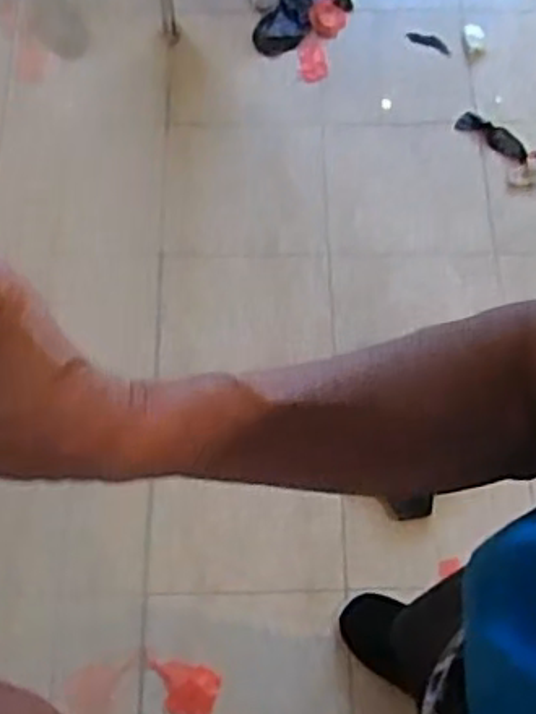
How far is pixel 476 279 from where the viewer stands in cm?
147.4

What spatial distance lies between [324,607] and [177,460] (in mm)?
1028

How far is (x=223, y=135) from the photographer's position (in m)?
1.732

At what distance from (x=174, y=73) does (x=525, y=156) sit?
2.341 feet

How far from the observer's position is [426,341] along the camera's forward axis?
414mm

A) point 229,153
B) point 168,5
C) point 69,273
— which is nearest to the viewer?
point 69,273

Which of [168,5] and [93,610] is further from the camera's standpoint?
[168,5]

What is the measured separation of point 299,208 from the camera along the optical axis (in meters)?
1.646

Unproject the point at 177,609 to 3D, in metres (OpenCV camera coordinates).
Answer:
(-0.131, 0.369, 1.332)

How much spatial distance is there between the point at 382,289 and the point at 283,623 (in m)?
0.583

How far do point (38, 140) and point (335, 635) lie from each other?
103.0 cm

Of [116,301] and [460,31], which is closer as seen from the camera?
[116,301]

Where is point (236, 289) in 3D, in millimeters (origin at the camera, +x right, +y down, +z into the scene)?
(-55, -117, 1595)

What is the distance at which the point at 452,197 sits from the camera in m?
1.581

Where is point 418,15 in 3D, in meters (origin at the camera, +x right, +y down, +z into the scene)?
(0.284, -0.646, 1.734)

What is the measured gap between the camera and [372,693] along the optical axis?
4.145 ft

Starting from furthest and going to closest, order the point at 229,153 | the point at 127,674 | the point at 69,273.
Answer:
the point at 229,153 → the point at 69,273 → the point at 127,674

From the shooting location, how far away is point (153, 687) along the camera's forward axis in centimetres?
128.0

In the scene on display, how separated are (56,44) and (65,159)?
0.269 m

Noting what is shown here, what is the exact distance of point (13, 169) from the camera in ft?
5.380

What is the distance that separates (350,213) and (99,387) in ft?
4.352

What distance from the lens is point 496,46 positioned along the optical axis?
1.702 metres

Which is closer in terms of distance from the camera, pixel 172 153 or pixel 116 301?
pixel 116 301
